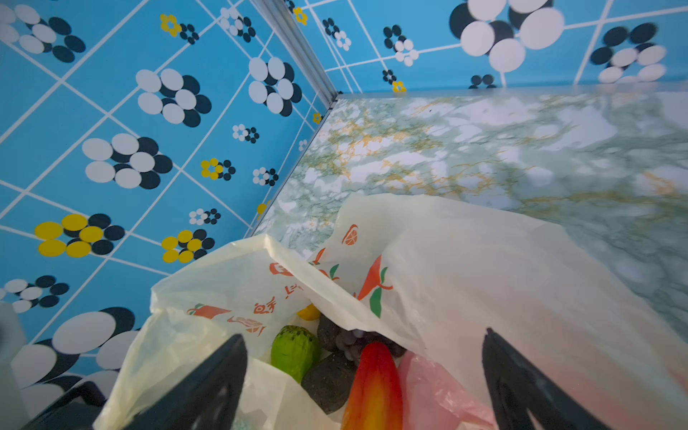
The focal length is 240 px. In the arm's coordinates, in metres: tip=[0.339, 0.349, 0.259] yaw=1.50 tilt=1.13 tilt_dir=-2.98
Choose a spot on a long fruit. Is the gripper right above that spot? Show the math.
Long fruit: pixel (373, 411)
Where the gripper would land: (454, 372)
Error right in the picture ≈ -0.050 m
Error up in the picture ≈ -0.027 m
Picture right, in the arm's axes = (cos(yaw), sin(yaw)) = (cos(1.50), sin(1.50)) = (0.071, 0.997)
Picture up, in the arm's axes = (-sin(yaw), cos(yaw)) = (-0.997, 0.071)
Move = error right * picture right + error up * picture up = -0.050 * (0.071, 0.997) + (-0.027) * (-0.997, 0.071) = (0.023, -0.052) m
New position = tip + move = (0.339, 0.349) + (0.023, -0.052) = (0.362, 0.297) m
Length of the move = sqrt(0.023^2 + (-0.052)^2) = 0.057 m
Lined up (within 0.02 m)? 0.057 >= 0.02, so no
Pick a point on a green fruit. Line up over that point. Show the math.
Green fruit: pixel (295, 354)
Where the gripper would land: (454, 372)
Error right in the picture ≈ -0.191 m
Error up in the picture ≈ 0.022 m
Picture right, in the arm's axes = (cos(yaw), sin(yaw)) = (cos(1.50), sin(1.50)) = (0.071, 0.997)
Picture up, in the arm's axes = (-sin(yaw), cos(yaw)) = (-0.997, 0.071)
Move = error right * picture right + error up * picture up = -0.191 * (0.071, 0.997) + 0.022 * (-0.997, 0.071) = (-0.035, -0.189) m
New position = tip + move = (0.339, 0.349) + (-0.035, -0.189) = (0.304, 0.160) m
Length of the move = sqrt((-0.035)^2 + (-0.189)^2) = 0.192 m
Lined up to begin with (within 0.02 m)? 0.192 >= 0.02, so no
